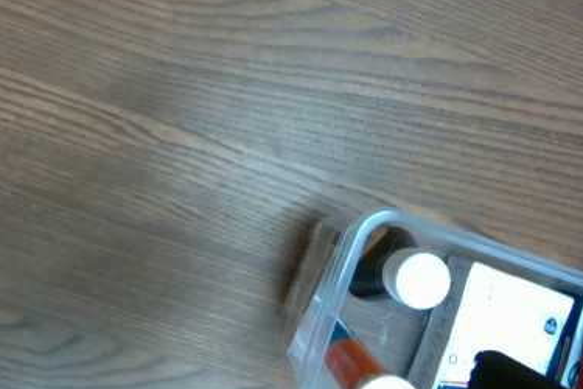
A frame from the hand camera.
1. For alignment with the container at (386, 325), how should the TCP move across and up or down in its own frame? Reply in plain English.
Aligning the claw with the container at (386, 325) in the end effector's frame takes 12.2 cm right and 18.7 cm down.
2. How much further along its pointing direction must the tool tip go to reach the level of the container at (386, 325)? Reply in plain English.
The forward distance from the fingertips along the gripper's axis to the container at (386, 325) is 22.6 cm.
